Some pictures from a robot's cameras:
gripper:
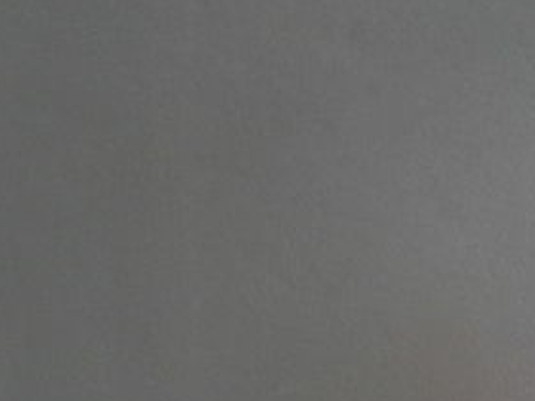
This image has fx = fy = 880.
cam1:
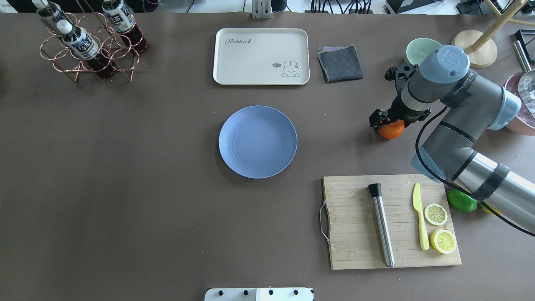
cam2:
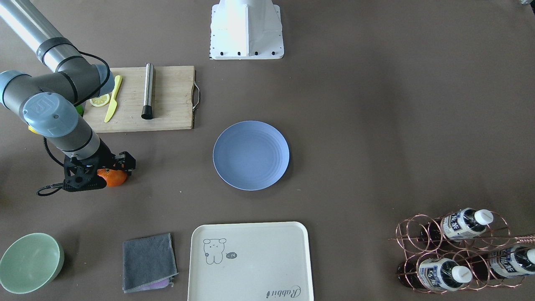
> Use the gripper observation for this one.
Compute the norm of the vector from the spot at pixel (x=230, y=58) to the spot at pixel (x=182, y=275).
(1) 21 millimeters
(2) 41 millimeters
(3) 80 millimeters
(2) 41 millimeters
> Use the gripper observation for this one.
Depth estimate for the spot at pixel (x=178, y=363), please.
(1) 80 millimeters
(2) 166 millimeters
(2) 166 millimeters
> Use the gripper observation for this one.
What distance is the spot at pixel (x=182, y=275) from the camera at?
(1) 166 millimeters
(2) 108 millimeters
(1) 166 millimeters
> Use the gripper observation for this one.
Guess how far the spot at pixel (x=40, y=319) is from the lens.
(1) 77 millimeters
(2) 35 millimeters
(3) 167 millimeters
(3) 167 millimeters
